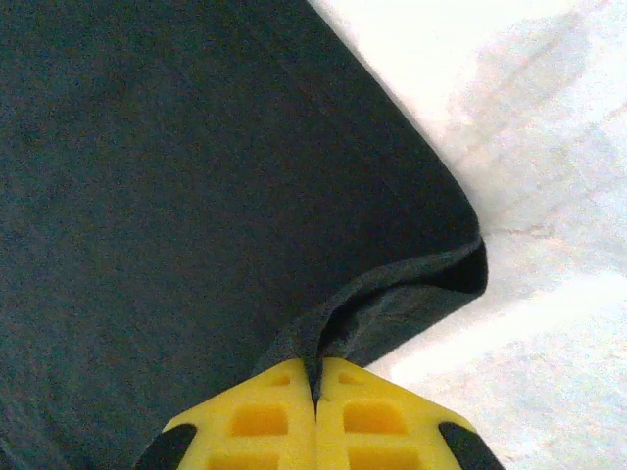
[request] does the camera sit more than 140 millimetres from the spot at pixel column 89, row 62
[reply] Yes
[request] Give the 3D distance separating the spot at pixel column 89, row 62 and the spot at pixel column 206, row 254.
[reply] 107 millimetres
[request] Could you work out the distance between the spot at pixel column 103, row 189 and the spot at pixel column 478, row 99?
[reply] 189 millimetres
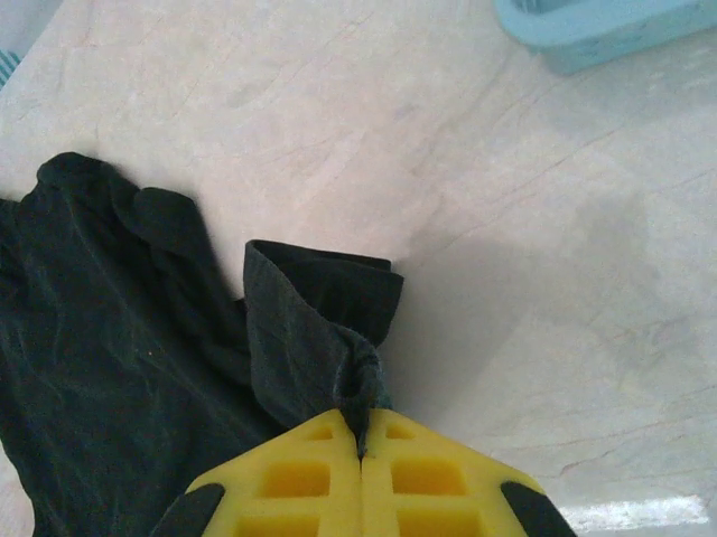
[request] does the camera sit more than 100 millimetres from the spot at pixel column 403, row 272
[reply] Yes
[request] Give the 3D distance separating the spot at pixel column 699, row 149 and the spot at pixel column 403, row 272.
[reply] 144 millimetres
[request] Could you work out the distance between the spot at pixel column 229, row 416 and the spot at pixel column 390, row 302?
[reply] 143 millimetres
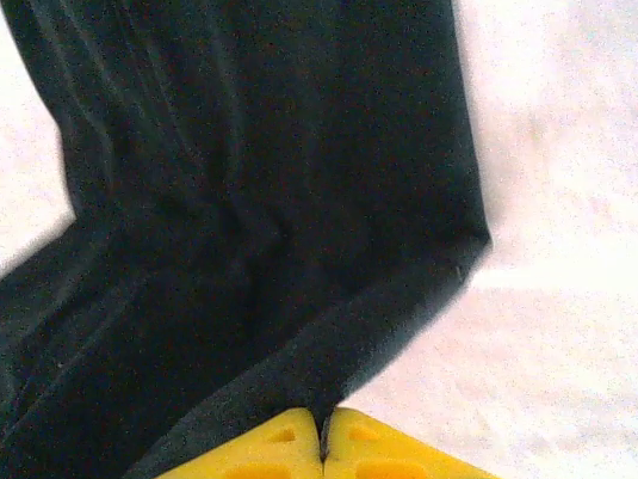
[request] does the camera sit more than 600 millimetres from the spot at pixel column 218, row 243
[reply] No
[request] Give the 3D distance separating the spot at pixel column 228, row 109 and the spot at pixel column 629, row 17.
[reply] 149 millimetres
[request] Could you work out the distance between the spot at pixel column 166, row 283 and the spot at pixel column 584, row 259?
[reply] 192 millimetres
